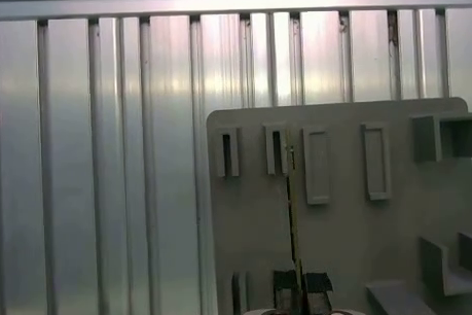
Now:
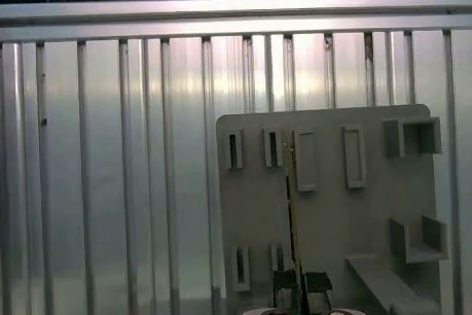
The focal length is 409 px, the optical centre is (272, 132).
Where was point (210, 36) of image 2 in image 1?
[199, 14]
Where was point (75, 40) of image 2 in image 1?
[34, 19]
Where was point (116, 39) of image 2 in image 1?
[85, 18]
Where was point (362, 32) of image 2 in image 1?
[385, 10]
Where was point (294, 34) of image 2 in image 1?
[302, 12]
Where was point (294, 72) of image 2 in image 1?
[302, 59]
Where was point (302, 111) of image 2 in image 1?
[312, 106]
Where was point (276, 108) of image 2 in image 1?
[280, 102]
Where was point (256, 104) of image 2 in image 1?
[256, 97]
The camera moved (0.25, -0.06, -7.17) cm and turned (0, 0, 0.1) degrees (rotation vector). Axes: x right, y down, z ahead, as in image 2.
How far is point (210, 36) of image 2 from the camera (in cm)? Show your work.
Same point in image 1: (199, 14)
Lens distortion: small
Corrected for the turn = (199, 14) rotated by (0, 0, -0.1) degrees = (199, 14)
Parallax in y = 14 - 36 = -22 px
Pixels from centre = 14 - 132 = -118 px
Depth = (focal length * move down - pixels from centre * move ahead) / parallax = (409 * (-0.06) - (-118) * (-7.17)) / (-22) = (-24.54 - 846.06) / (-22) = -870.6 / (-22) = 39.6 cm
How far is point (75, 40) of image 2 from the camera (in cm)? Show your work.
Same point in image 1: (34, 19)
Lens distortion: small
Corrected for the turn = (34, 19) rotated by (0, 0, -0.1) degrees = (34, 19)
Parallax in x = 34 - 75 = -41 px
Pixels from centre = 34 - 272 = -238 px
Depth = (focal length * move right - pixels from centre * move ahead) / parallax = (409 * 0.25 - (-238) * (-7.17)) / (-41) = (102.25 - 1706.46) / (-41) = -1604.21 / (-41) = 39.1 cm
